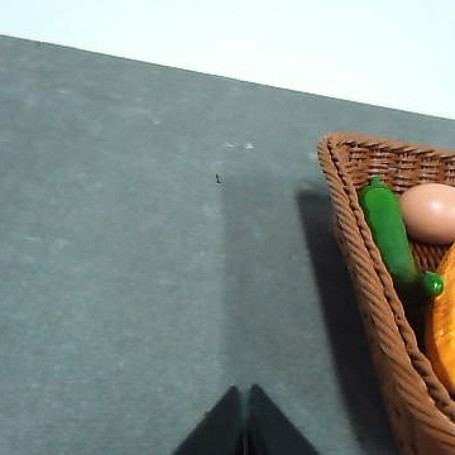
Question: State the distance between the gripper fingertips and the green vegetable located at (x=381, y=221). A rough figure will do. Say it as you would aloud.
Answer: two hundred eighty-three millimetres

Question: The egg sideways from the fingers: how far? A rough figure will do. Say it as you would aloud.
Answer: one hundred thirty-eight millimetres to the right

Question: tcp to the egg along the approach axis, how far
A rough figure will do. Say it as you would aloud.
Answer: two hundred ninety-four millimetres

